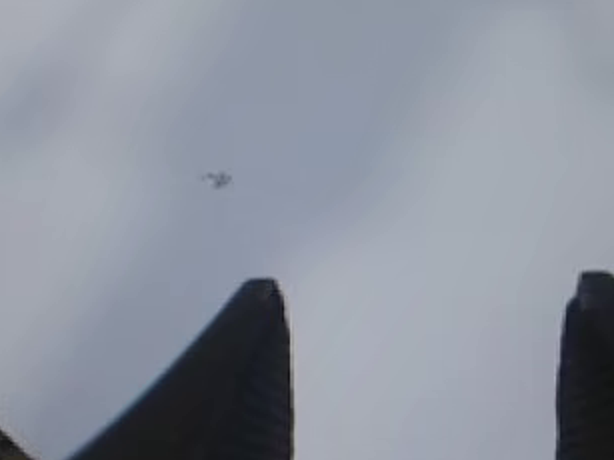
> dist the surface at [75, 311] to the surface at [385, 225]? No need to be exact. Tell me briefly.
~10 centimetres
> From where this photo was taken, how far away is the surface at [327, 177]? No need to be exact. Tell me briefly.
Depth: 30 centimetres.
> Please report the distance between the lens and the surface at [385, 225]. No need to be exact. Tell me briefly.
Around 31 centimetres.
